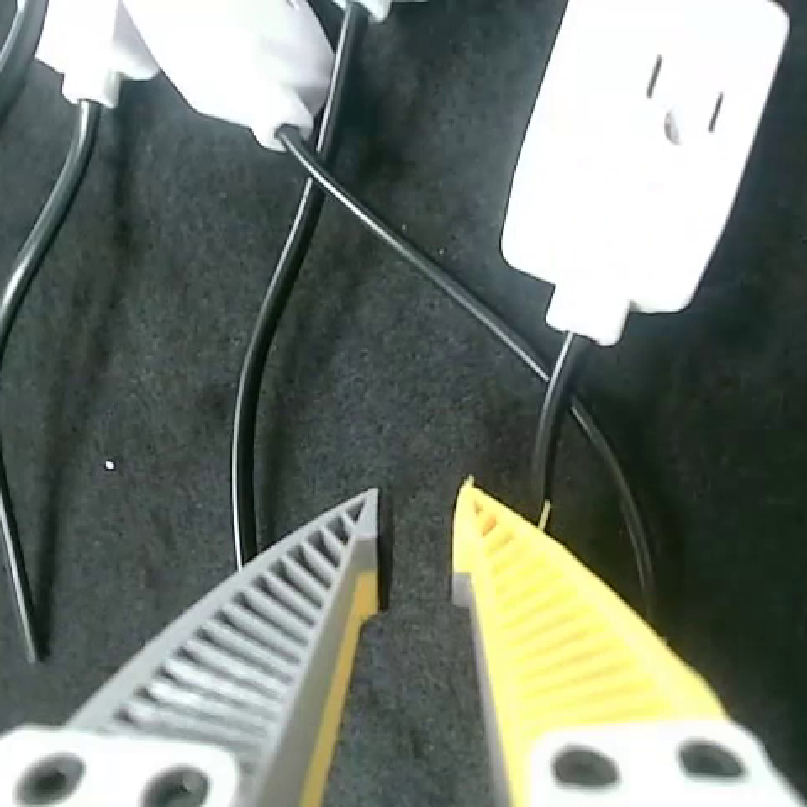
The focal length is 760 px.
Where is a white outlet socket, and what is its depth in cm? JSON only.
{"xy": [646, 152], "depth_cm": 11.8}
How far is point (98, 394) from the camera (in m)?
0.18
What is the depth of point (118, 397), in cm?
17.4
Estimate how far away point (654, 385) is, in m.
0.14
